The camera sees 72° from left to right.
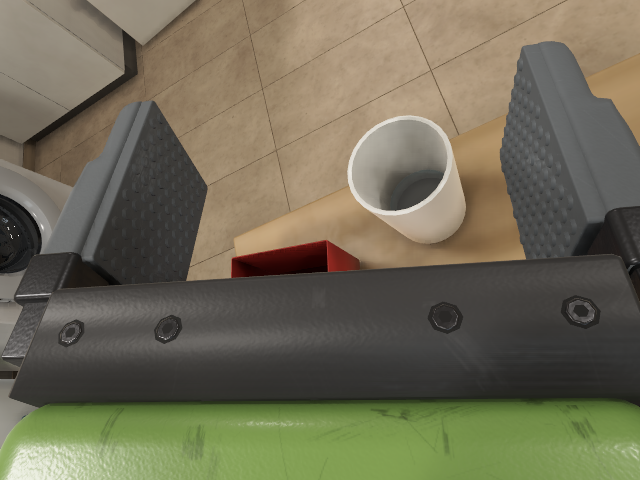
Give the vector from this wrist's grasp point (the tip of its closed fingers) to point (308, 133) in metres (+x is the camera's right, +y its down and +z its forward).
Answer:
(-0.046, -0.351, 1.443)

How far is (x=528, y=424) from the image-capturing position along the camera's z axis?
0.053 metres

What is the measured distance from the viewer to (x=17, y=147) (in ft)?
7.539

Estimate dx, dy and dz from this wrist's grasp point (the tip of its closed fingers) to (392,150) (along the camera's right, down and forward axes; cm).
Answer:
(4.9, -3.4, 19.5)

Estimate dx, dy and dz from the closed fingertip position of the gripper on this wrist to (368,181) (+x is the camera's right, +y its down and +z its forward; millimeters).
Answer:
(31, -11, 194)

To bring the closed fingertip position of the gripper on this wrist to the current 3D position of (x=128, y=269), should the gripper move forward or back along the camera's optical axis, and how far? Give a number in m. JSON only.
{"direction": "back", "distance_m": 0.025}

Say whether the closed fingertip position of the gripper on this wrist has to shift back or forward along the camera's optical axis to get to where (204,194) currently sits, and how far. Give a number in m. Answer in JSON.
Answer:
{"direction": "forward", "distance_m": 0.020}

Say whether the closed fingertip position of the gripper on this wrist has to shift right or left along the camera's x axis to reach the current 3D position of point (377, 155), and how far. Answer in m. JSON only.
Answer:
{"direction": "right", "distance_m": 0.037}

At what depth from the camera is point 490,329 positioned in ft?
0.198

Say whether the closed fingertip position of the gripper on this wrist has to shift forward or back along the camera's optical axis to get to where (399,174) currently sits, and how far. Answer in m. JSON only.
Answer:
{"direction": "forward", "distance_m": 0.224}

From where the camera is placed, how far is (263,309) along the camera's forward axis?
6.9 centimetres

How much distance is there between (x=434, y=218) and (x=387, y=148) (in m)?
0.063

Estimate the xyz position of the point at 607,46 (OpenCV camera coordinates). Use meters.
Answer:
(0.783, -0.527, 1.189)

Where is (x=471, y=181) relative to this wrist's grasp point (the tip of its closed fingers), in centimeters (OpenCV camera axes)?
(11.9, -1.5, 22.8)

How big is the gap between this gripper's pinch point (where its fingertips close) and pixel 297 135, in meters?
1.506

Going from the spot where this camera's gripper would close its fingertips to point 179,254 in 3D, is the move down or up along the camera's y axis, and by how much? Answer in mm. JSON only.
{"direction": "down", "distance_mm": 37}

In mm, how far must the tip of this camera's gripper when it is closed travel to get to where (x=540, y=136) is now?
55

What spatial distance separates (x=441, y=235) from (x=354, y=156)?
0.314ft

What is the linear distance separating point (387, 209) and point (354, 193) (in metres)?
0.066

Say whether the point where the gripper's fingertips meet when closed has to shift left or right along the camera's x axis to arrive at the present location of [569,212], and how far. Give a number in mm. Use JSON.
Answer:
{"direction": "right", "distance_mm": 42}
